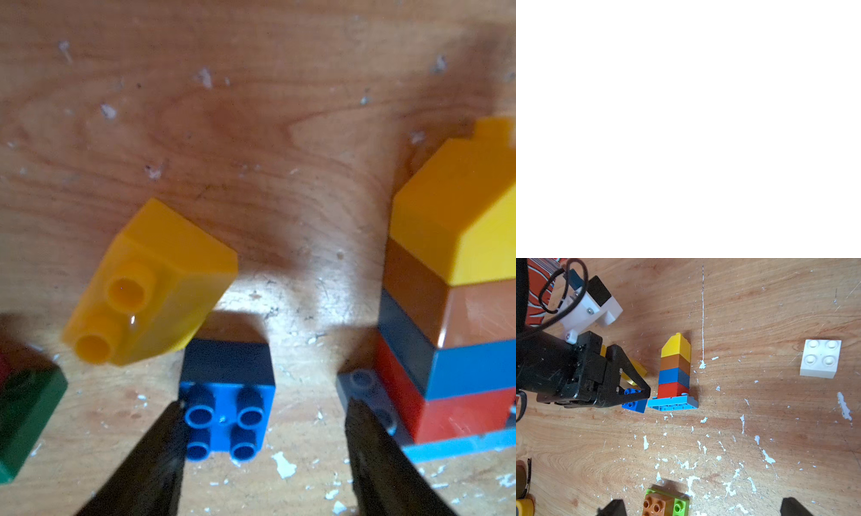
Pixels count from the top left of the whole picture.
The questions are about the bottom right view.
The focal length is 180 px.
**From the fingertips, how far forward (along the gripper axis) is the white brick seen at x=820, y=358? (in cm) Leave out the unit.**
12.6

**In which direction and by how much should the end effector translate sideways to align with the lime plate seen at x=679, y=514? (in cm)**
left: 3.0

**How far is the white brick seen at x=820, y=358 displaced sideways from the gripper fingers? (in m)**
right: 0.119

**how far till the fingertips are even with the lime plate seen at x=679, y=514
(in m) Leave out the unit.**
0.082

